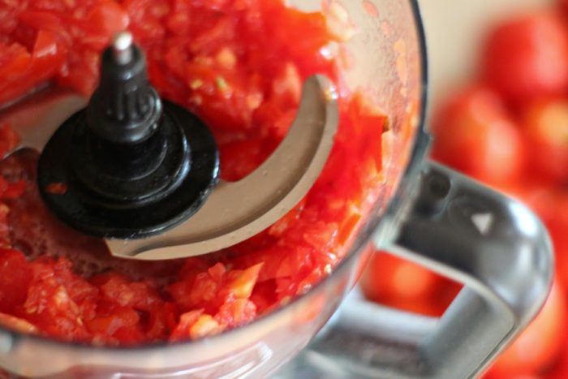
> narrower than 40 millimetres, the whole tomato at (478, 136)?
nope
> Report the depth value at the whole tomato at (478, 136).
0.700 metres, roughly.
